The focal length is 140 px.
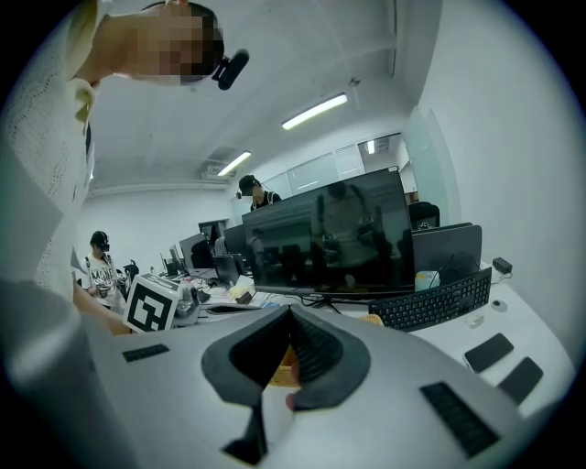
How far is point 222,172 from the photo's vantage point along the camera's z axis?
315.6 cm

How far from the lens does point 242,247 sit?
1199 mm

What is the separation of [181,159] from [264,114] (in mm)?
2386

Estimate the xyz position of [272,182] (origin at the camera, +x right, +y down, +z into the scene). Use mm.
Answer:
(-532, -1370, 3396)

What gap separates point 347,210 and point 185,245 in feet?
4.23

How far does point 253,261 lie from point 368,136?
2.97 m

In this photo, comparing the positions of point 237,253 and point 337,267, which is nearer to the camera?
point 337,267

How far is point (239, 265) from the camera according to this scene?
36.28 inches

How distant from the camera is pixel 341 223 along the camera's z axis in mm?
396

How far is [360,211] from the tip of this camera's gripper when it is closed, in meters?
0.35

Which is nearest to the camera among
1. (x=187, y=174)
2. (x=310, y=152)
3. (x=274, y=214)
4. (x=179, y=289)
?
(x=179, y=289)

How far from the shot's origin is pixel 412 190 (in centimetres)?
208.9

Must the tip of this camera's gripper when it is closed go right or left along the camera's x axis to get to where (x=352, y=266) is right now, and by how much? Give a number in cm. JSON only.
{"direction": "right", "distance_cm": 18.4}

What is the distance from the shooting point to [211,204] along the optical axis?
4.04m

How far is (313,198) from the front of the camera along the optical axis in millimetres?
433

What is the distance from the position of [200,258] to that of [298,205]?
88.3 centimetres

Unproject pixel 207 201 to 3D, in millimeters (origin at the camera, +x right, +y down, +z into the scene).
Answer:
(-2732, -1114, 3925)

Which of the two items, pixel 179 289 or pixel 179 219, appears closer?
pixel 179 289

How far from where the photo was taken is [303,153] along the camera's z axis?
111.02 inches

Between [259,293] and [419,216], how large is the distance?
1.62 meters

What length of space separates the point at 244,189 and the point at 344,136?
7.856 feet

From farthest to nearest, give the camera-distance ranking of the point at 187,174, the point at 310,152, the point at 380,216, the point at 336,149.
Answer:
the point at 187,174 → the point at 310,152 → the point at 336,149 → the point at 380,216

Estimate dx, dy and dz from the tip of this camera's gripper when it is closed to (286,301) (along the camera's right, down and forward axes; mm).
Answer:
(-27, 273, 538)

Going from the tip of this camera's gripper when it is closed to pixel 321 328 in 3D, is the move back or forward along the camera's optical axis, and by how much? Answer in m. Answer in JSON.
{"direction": "back", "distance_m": 0.042}

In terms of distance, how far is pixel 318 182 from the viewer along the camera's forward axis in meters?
2.85

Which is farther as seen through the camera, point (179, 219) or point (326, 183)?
point (179, 219)

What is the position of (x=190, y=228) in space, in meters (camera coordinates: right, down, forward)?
(-2.959, -0.214, 3.466)
